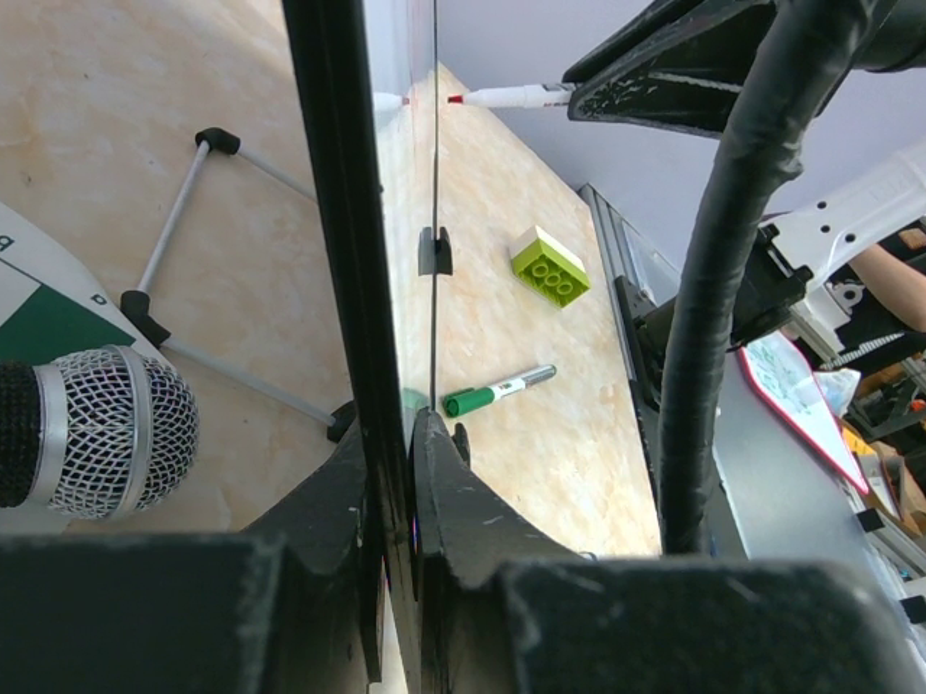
In the camera image, which side of the green toy brick at x=546, y=263, left or right, is the one farther from the gripper?
[A] right
[B] left
Answer: [A]
A scanner reads this picture one horizontal line at a time, beginning with the bottom line. Which of the marker at x=465, y=401 or the green toy brick at x=546, y=263 does it reach first?
[A] the marker
[B] the green toy brick
Answer: [A]
Consider two claims. First: the marker at x=465, y=401 is farther from the lens than the green toy brick at x=546, y=263. Second: the green toy brick at x=546, y=263 is farther from the lens than the marker at x=465, y=401. Which one is wrong, the first claim or the second claim?
[A] the second claim
[B] the first claim
Answer: [B]
